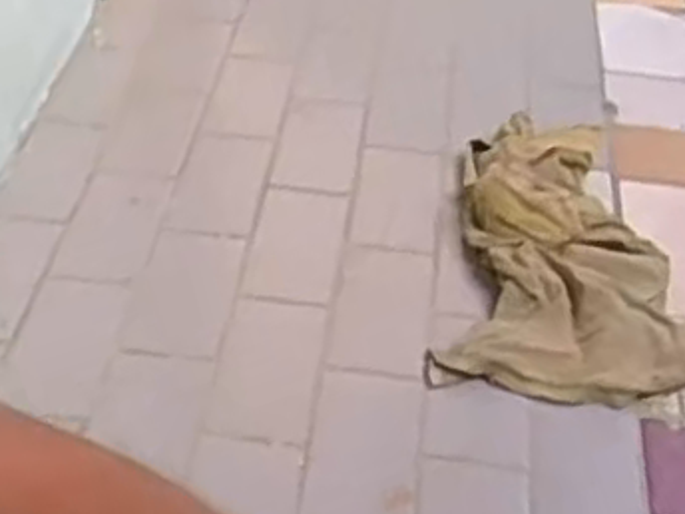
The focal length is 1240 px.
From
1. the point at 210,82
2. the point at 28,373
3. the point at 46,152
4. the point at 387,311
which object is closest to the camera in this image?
the point at 28,373

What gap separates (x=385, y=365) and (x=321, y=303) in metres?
0.105

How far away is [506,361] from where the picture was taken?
3.952 ft

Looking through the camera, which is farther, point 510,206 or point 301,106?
point 301,106

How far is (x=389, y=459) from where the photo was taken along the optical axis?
1.128 metres

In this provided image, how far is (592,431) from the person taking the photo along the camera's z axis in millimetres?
1145

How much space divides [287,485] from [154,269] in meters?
0.317

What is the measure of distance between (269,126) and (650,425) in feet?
1.991

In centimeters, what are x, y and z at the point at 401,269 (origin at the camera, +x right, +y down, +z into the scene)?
(6.3, 1.4, 133.0)

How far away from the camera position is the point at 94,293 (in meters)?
1.266

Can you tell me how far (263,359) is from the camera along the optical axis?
1217 millimetres

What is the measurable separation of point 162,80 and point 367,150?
30.1 centimetres

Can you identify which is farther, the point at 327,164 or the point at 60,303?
the point at 327,164

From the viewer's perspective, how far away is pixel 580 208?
135.7 cm

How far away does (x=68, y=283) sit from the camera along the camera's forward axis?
4.169 feet

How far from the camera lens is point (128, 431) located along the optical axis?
111.8 centimetres

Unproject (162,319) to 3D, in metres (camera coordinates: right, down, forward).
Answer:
(-0.183, 0.063, 1.247)

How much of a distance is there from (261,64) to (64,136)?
12.04 inches

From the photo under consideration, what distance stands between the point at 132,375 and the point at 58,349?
0.254ft

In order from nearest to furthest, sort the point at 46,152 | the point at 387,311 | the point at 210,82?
the point at 387,311 → the point at 46,152 → the point at 210,82

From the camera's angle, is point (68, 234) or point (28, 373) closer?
point (28, 373)

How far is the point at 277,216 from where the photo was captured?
54.81 inches

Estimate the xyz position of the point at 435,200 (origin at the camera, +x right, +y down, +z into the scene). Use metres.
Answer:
(0.106, -0.065, 1.424)
